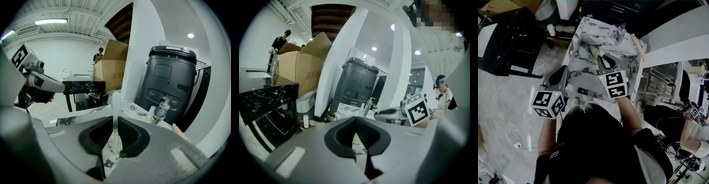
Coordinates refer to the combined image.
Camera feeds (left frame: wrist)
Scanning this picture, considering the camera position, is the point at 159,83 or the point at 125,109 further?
the point at 159,83

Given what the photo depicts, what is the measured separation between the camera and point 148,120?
0.737ft

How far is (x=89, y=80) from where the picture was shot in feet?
1.927

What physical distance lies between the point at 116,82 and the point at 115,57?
0.360 metres

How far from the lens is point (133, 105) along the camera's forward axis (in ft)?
1.102

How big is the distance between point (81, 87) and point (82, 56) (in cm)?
272.9

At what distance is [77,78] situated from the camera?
587 mm

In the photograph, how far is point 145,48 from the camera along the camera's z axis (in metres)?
0.639

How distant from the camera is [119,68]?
77.8cm

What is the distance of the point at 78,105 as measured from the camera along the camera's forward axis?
32.58 inches

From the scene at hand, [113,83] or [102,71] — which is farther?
[113,83]

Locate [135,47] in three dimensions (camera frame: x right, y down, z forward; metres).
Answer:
(0.246, -0.533, 0.539)

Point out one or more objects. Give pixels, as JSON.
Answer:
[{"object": "slim white toothbrush", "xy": [116, 103]}]

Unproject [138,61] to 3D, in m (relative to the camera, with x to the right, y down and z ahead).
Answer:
(0.309, -0.401, 0.647)

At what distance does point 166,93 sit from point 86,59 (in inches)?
127.49

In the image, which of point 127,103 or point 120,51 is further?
point 120,51

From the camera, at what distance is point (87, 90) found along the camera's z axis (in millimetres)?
592

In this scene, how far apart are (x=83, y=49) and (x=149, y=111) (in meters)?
3.423
